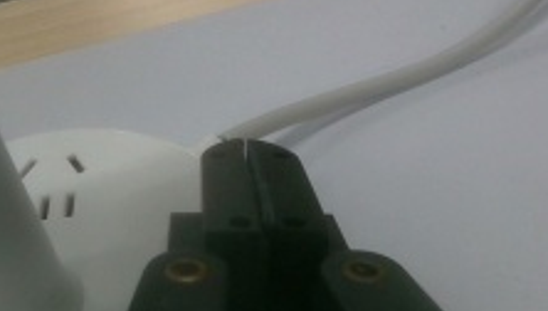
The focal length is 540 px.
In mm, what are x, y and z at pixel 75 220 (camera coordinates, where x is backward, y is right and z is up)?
(-124, -48, -16)

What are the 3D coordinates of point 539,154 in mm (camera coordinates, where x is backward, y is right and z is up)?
(-182, 82, 0)

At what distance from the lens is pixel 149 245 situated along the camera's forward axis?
0.393 feet

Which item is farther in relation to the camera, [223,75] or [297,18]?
[297,18]

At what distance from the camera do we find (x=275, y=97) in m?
0.199

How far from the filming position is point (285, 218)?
8.3cm

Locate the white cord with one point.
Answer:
[438, 60]

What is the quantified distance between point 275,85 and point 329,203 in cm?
5.8

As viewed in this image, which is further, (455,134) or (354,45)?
(354,45)

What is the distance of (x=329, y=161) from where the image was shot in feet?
0.584

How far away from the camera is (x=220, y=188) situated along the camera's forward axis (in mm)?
93

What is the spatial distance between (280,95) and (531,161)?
0.274 feet

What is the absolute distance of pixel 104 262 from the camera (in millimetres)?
116

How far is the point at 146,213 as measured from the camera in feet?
0.413

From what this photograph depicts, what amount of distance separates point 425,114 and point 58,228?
0.129 metres

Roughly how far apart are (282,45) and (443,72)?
0.061 meters

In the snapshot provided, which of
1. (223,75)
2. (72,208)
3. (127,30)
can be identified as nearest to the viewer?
(72,208)

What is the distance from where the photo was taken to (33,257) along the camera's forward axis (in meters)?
0.088
